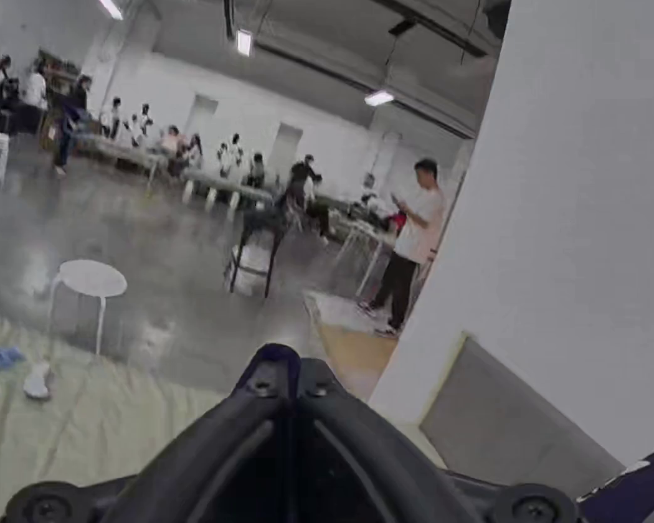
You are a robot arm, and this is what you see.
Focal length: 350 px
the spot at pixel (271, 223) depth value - 303.1 centimeters
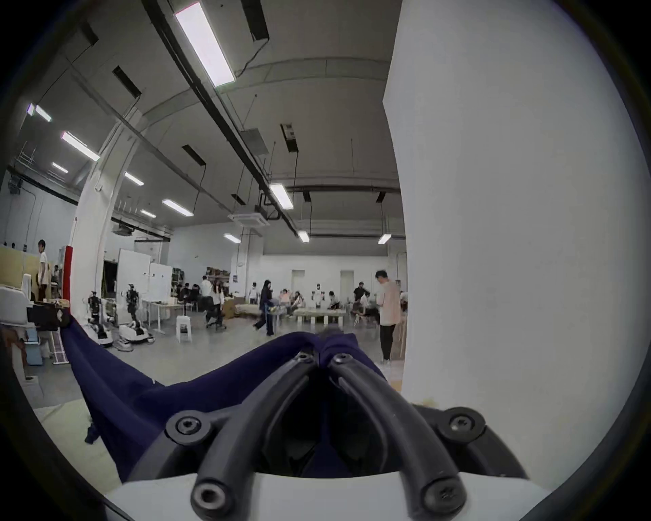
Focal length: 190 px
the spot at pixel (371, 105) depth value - 346.6 centimeters
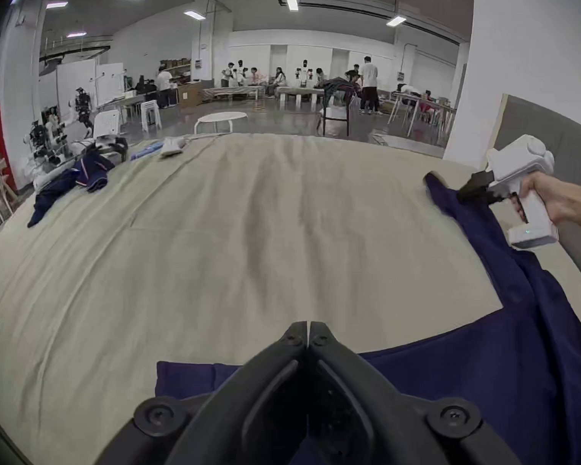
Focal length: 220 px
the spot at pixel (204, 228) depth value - 29.2 centimeters
